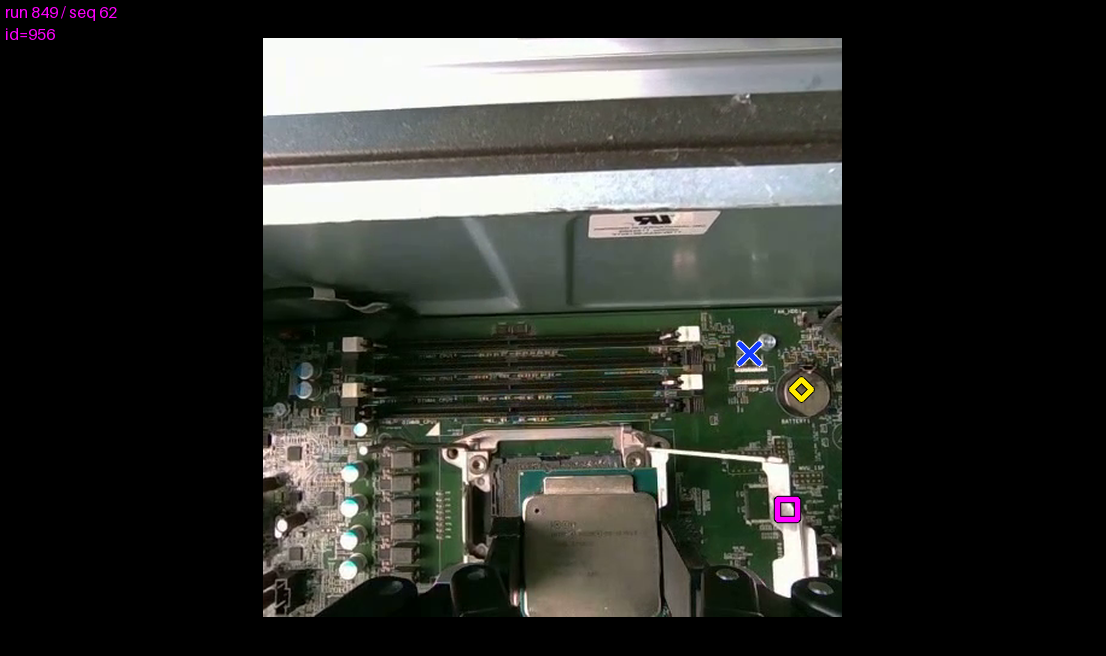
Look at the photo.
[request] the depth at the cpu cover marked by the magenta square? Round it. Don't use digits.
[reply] Sixteen centimetres
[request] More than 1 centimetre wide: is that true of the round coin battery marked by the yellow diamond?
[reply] Yes
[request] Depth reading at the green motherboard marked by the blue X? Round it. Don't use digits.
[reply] Twenty-two centimetres
